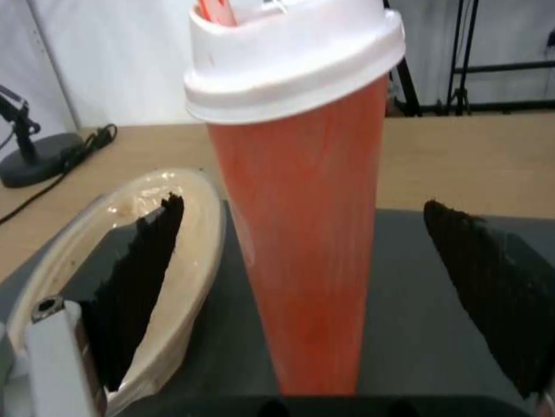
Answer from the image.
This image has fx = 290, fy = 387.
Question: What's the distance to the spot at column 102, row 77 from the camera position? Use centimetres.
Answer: It's roughly 67.1 cm from the lens.

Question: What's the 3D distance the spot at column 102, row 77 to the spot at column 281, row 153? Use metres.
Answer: Best guess: 0.738 m.

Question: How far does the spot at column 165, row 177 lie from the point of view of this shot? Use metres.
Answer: Its depth is about 0.319 m.

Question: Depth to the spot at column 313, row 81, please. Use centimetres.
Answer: It's about 9.0 cm away.

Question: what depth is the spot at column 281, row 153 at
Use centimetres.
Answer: The depth is 9.8 cm.

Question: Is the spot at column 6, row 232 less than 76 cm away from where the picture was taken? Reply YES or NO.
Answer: YES

